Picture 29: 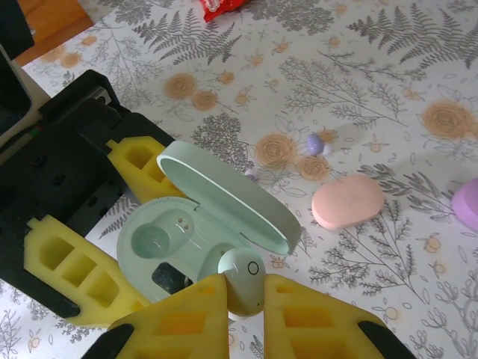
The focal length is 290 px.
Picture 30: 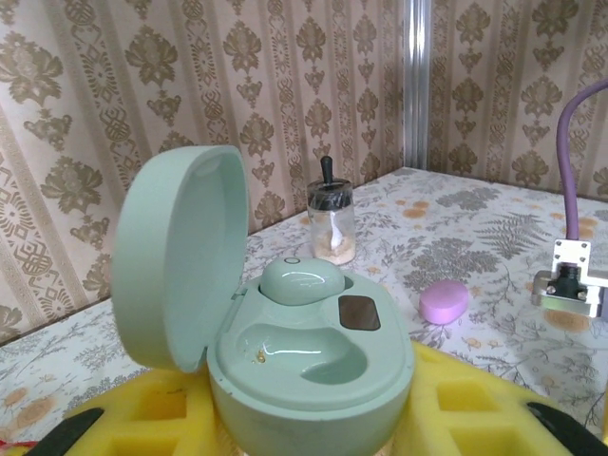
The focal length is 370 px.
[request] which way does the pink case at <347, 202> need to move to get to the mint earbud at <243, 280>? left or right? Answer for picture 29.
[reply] Left
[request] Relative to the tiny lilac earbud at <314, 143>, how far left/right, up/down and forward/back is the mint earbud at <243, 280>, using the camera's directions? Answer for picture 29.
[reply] 2.8 in left, 2.6 in down, 7.6 in back
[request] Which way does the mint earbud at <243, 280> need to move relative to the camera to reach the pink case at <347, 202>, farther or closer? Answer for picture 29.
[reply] Farther
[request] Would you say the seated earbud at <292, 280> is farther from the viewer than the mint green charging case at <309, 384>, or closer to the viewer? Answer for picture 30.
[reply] Farther
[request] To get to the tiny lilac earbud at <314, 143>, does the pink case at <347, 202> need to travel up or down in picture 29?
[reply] Up
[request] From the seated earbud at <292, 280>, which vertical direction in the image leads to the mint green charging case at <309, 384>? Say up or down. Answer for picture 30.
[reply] Down
